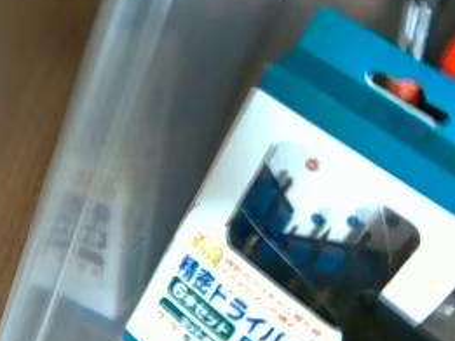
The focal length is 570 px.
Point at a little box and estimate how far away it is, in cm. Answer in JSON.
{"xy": [358, 199], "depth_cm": 15.5}
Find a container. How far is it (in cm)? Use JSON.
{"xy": [206, 6], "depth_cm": 22.3}
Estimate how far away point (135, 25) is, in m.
0.236
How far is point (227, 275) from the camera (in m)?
0.181
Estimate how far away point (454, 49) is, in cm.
17.3
